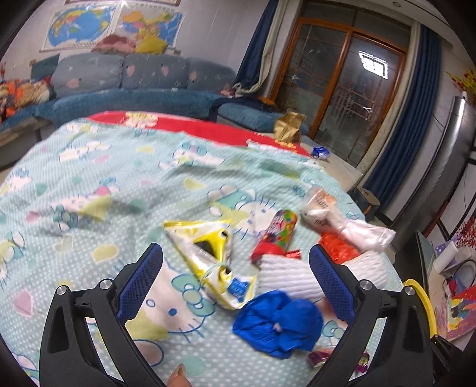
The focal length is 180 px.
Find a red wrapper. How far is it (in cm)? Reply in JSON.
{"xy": [275, 235], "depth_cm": 20.5}
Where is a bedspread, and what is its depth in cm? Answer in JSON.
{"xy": [89, 179], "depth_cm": 21.2}
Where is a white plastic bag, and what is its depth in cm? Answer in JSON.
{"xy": [348, 226], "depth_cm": 24.0}
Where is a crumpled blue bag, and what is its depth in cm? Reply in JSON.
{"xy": [278, 324], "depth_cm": 11.5}
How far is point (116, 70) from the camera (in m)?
1.415
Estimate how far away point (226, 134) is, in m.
0.521
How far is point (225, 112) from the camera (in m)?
1.834
